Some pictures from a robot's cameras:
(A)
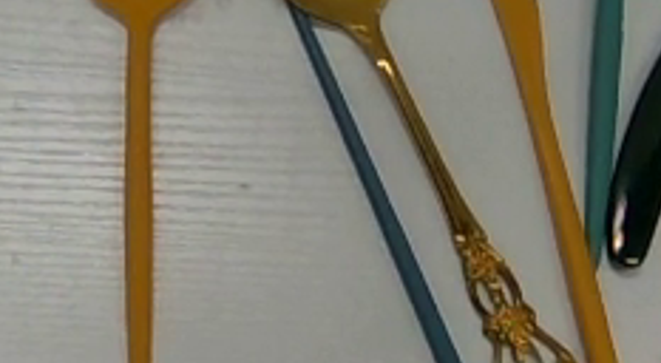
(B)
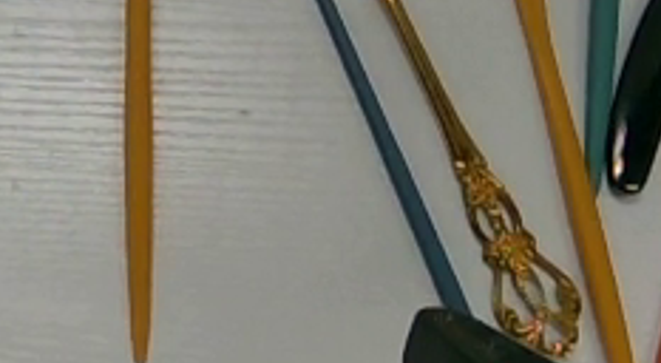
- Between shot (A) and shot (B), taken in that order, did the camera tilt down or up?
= down
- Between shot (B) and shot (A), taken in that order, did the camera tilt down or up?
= up
